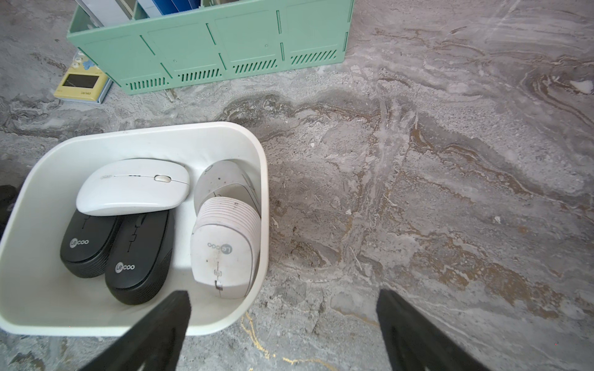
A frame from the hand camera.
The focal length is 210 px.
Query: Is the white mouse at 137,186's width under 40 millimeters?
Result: No.
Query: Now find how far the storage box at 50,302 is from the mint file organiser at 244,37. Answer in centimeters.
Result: 32.4 centimeters.
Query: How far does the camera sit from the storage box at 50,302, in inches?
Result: 7.7 inches.
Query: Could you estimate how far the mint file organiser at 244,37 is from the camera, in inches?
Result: 9.9 inches.
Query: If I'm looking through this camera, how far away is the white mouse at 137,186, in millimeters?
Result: 220 millimeters.
